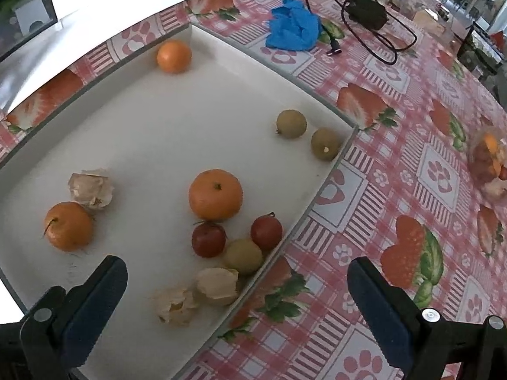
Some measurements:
Could you figure out which of the shallow white tray and the blue cloth at pixel (294, 27) is farther away?
[A] the shallow white tray [B] the blue cloth

[B]

I'm about to grab the small red tomato-like fruit at pixel (208, 239). How wide is it?

2.4 centimetres

What's the z-distance of the pink patterned cloth at pixel (297, 370) from the camera?
[A] 15.9 centimetres [B] 23.4 centimetres [C] 10.8 centimetres [D] 7.3 centimetres

[A]

How far is it from the shallow white tray at pixel (143, 124) over to the small red tomato-like fruit at pixel (208, 239)?
[A] 12.3 centimetres [B] 5.8 centimetres

[A]

Guess how far the small red tomato-like fruit at pixel (208, 239) is from the lens.
[A] 9.0 centimetres [B] 17.5 centimetres [C] 4.7 centimetres

[B]

